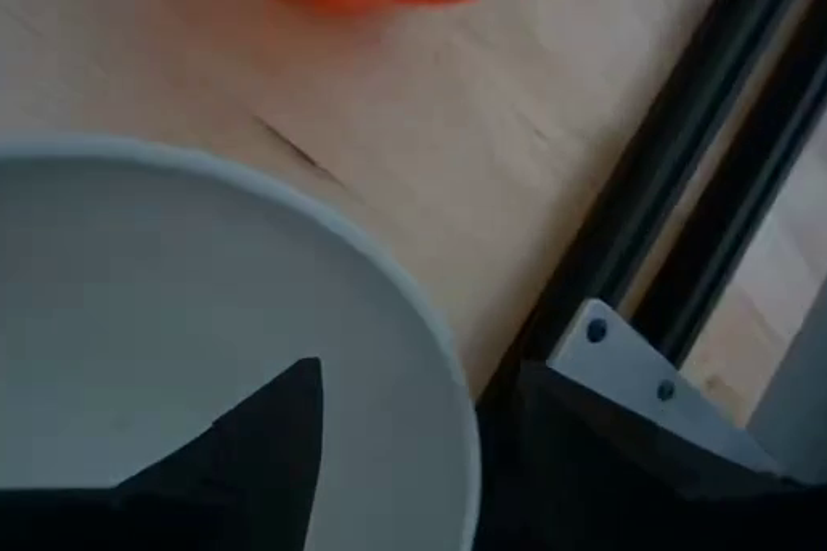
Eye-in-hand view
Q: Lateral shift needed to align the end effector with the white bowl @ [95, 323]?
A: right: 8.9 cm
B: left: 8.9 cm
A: B
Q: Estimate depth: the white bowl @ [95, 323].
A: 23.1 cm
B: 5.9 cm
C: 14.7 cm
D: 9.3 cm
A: C
